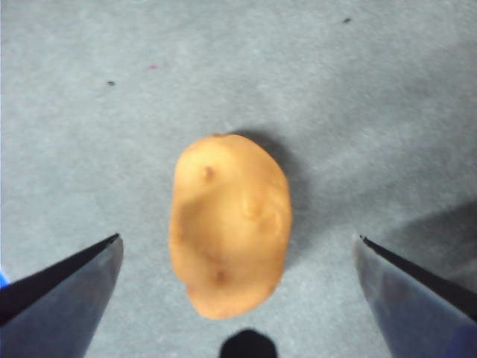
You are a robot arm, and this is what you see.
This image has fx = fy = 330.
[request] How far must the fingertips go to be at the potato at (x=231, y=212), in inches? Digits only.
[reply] 0.8
